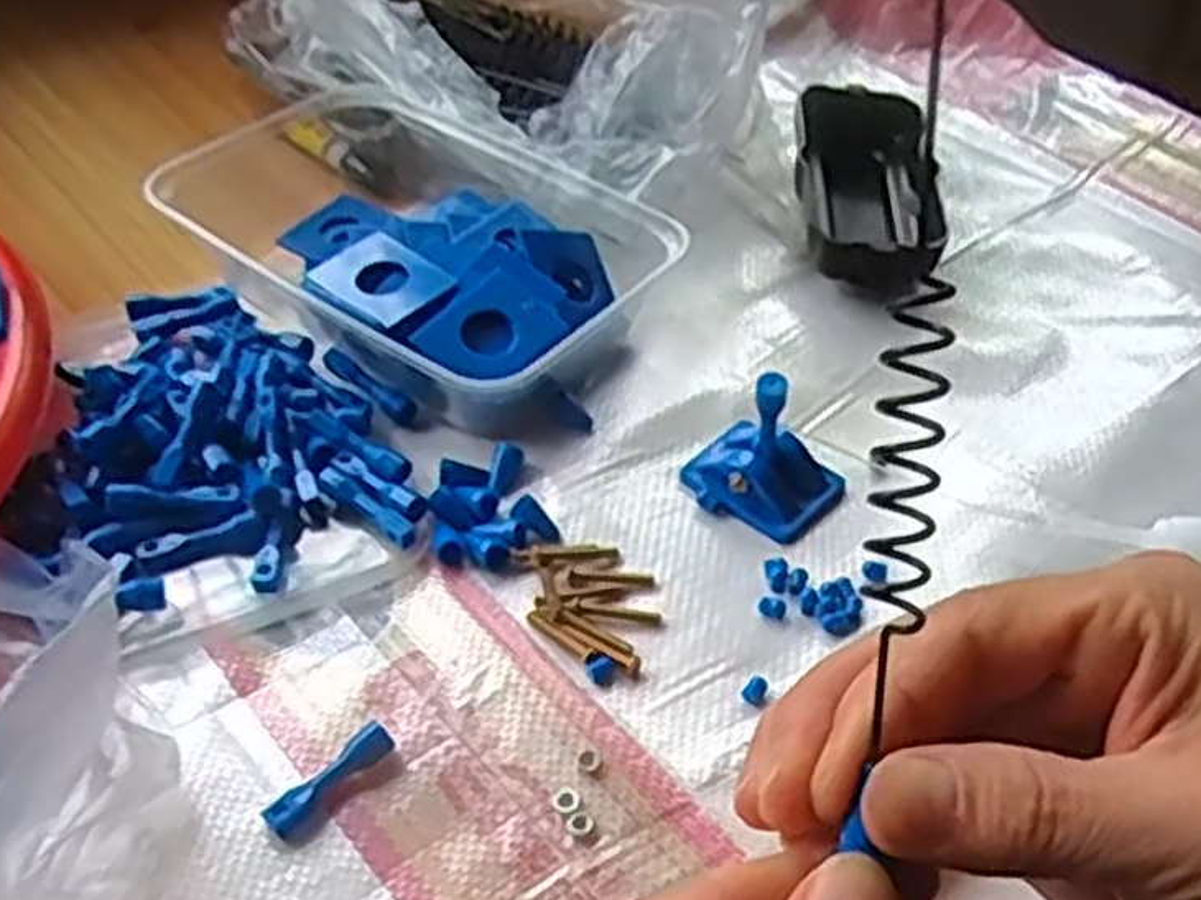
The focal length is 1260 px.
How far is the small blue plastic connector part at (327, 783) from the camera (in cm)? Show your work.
Edges: (271, 834), (389, 734)
Real size ≈ 4.0 cm
Apparent size = √((389 - 271)² + (834 - 734)²) = 155 px
Depth = focal length × real size / apparent size = 1260 × 4.0 / 155 = 32.5 cm
